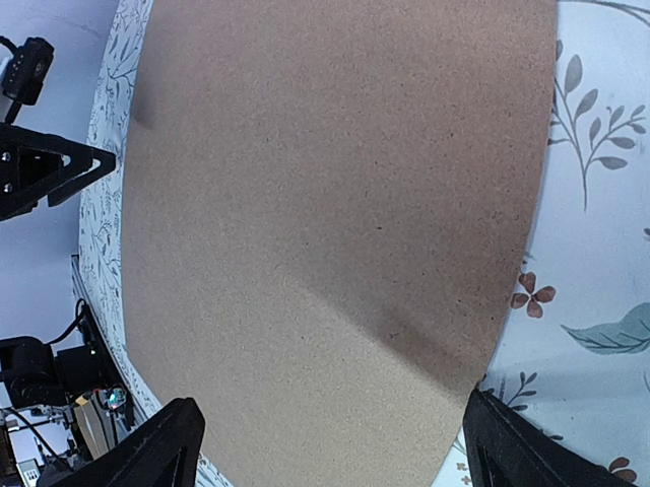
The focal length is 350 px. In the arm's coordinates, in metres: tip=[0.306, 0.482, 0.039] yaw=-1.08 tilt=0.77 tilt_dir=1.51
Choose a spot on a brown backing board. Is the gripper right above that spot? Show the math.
Brown backing board: pixel (335, 156)
Spot straight below the gripper: (383, 382)
Error right in the image ≈ -0.018 m
Error up in the image ≈ 0.081 m
Image right, in the arm's axes = (cos(yaw), sin(yaw)) = (cos(-1.08), sin(-1.08)) = (0.471, -0.882)
Image up, in the arm's axes = (-sin(yaw), cos(yaw)) = (0.882, 0.471)
Move = error right · image right + error up · image up = -0.018 · (0.471, -0.882) + 0.081 · (0.882, 0.471) = (0.063, 0.054) m
New position = tip + move = (0.306, 0.482) + (0.063, 0.054) = (0.369, 0.536) m
Length of the move = √(0.063² + 0.054²) = 0.083 m
Lined up (within 0.02 m)? 0.083 ≥ 0.02, so no
